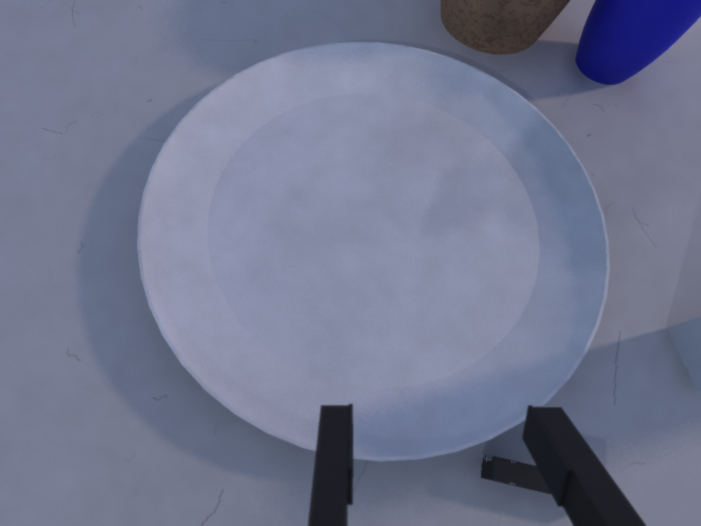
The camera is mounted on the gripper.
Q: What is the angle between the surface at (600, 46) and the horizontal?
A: 80°
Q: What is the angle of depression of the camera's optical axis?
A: 66°
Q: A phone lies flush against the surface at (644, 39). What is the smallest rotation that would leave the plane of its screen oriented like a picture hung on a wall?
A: 4°
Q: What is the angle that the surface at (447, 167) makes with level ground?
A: 0°
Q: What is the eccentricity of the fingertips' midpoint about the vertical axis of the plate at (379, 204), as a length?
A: 4 inches
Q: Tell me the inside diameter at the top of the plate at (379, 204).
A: 10 inches
